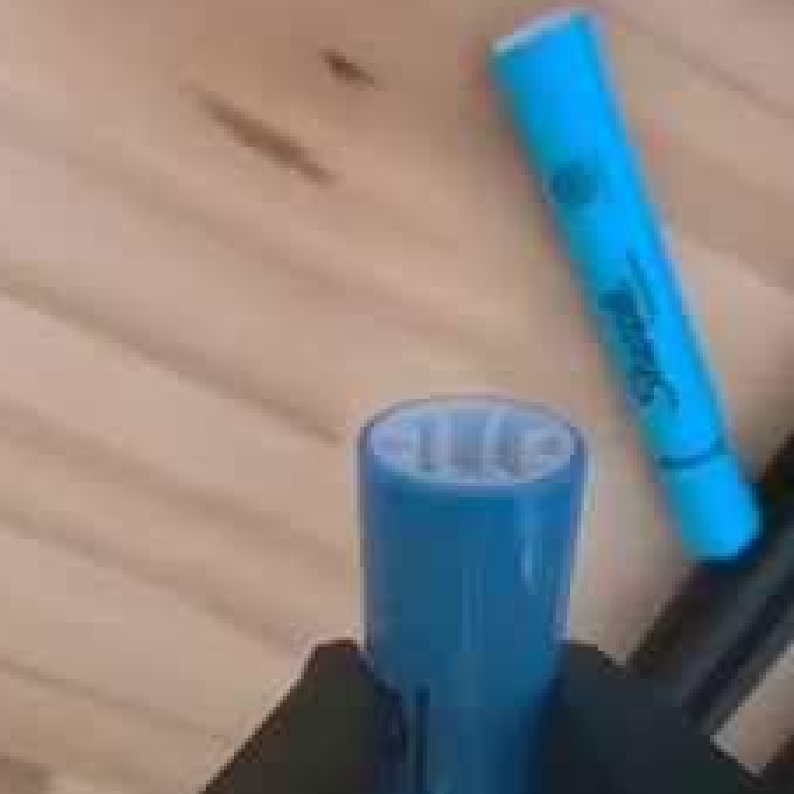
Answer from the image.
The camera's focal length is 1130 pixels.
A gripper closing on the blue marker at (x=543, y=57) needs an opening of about 1.6 centimetres.
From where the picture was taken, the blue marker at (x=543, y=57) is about 19.9 centimetres away.
